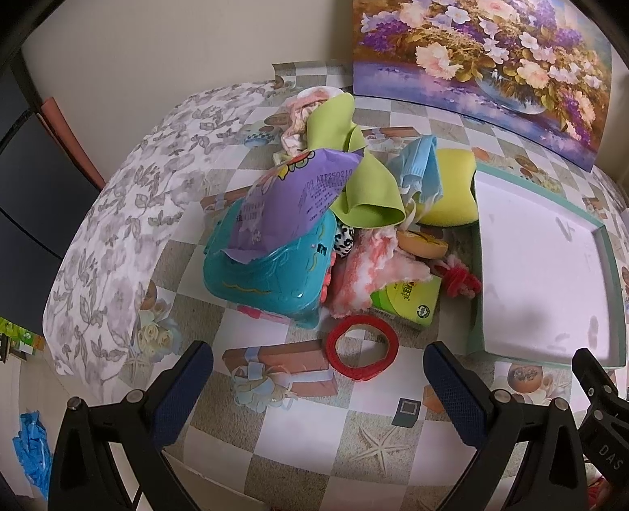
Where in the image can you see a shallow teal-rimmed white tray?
(606, 277)

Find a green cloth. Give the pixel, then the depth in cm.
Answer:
[358,183], 16.8 cm

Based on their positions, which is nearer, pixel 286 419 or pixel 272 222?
pixel 272 222

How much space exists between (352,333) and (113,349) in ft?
0.926

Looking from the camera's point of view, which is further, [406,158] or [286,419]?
[406,158]

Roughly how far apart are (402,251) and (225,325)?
0.565 feet

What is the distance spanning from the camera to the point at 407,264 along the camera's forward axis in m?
0.189

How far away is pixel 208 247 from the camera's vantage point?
0.163m

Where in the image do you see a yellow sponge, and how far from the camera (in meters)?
(452, 188), 0.210 meters

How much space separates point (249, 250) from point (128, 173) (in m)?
0.474

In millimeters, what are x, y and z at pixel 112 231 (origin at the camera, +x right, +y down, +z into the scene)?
(-331, -46, 309)

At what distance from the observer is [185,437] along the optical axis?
16.4 cm

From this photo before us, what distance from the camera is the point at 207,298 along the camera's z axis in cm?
23.3

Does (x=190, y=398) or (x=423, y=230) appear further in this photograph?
(x=423, y=230)

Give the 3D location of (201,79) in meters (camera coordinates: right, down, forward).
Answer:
(-0.313, -0.496, 0.514)

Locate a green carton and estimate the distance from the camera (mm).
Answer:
(407, 305), 186 mm

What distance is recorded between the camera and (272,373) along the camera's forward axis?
0.192m

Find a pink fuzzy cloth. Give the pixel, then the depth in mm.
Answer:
(370, 268), 181 mm

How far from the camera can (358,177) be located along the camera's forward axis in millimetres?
172

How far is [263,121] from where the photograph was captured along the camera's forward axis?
1.253 ft

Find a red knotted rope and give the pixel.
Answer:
(459, 277)

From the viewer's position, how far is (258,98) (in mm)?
441

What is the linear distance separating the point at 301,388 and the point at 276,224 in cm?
14.3
